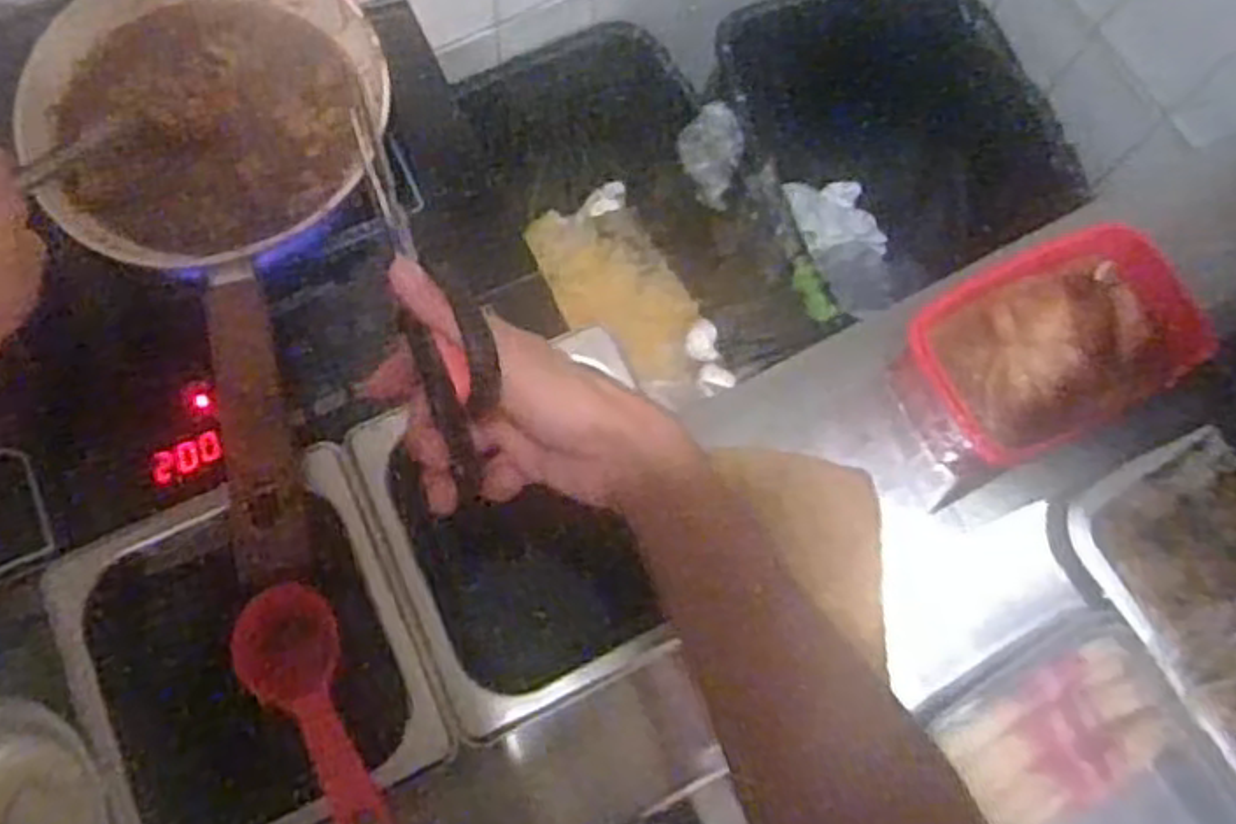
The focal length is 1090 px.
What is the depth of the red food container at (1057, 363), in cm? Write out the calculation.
Endpoints: (904, 413), (1187, 287)
Physical size ≈ 18.6 cm
Size in the image = sqrt((1187 - 904)^2 + (413 - 287)^2) = 310 px
Depth = focal length * physical size / size in the image = 1090 * 18.6 / 310 = 65.4 cm
